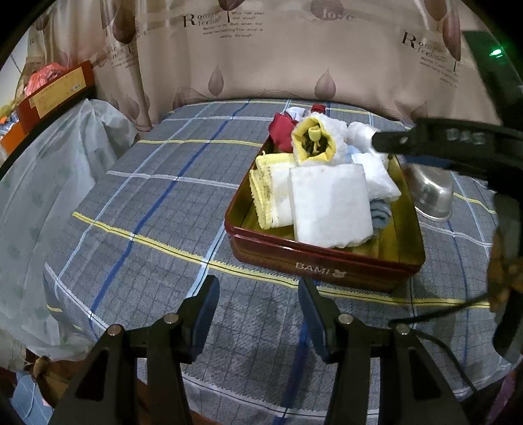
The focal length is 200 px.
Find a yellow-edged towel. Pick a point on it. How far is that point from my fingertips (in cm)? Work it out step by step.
Where the fingertips would meet: at (257, 278), depth: about 13.1 cm
Yellow-edged towel: at (268, 193), depth: about 18.3 cm
Ahead = object depth - fingertip depth = 18.3 - 13.1 = 5.2 cm
Right of the fingertips: about 1.0 cm
Down from the fingertips: about -6.5 cm
Distance = sqrt(ahead^2 + right^2 + down^2) = sqrt(5.2^2 + 1.0^2 + (-6.5)^2) = 8.4 cm
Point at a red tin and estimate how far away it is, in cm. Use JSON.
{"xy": [327, 262], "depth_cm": 14.5}
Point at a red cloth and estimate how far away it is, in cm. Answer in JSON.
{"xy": [281, 131], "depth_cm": 22.5}
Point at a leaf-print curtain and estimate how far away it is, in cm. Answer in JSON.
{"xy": [278, 65], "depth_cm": 37.8}
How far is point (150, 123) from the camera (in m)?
0.489
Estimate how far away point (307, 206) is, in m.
0.163
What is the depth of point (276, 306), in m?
0.158
